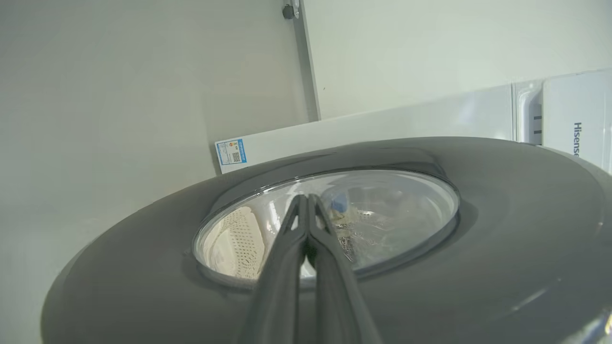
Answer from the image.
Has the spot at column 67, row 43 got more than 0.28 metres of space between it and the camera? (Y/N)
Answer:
Y
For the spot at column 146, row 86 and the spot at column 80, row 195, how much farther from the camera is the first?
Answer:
0.12 metres
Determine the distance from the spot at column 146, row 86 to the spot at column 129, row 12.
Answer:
0.18 metres
